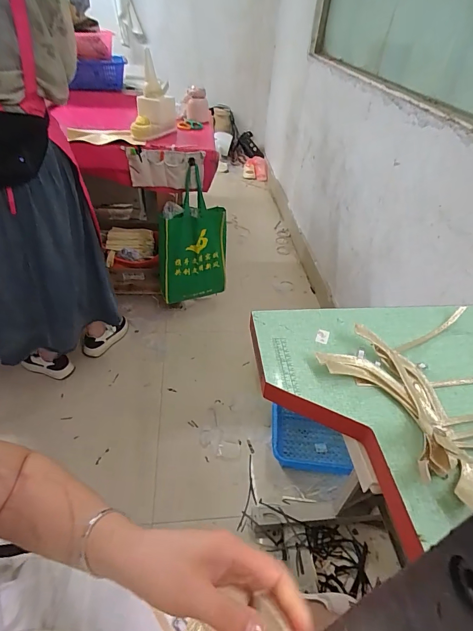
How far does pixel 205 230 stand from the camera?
1.42m

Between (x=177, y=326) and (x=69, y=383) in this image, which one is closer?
(x=69, y=383)

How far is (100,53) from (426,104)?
1437 millimetres

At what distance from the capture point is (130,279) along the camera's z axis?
1705 mm

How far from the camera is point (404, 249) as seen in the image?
116.5 centimetres

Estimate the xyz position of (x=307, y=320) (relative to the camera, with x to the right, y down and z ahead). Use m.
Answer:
(0.128, 0.009, 0.635)

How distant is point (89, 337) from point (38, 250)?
51.7 centimetres

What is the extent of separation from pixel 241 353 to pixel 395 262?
28.20 inches

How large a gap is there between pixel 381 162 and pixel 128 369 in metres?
1.27

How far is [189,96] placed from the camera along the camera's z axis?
58.41 inches

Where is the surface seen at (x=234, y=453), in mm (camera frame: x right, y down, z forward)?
(-6, 475, 1214)

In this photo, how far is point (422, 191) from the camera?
1084 mm

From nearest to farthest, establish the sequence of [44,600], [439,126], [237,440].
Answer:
1. [44,600]
2. [439,126]
3. [237,440]

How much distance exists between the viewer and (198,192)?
1374 mm

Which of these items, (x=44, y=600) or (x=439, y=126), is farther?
(x=439, y=126)

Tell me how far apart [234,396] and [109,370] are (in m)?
0.52

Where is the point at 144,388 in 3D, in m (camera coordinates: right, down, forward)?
(-0.362, 0.289, 1.393)

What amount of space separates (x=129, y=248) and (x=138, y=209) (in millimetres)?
711

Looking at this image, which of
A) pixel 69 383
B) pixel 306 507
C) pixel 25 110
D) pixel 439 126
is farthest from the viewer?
pixel 69 383

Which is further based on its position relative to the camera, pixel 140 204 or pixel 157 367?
pixel 140 204

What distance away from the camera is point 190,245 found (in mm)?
1435

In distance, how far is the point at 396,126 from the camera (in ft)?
3.99

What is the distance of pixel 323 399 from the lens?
50.9 centimetres
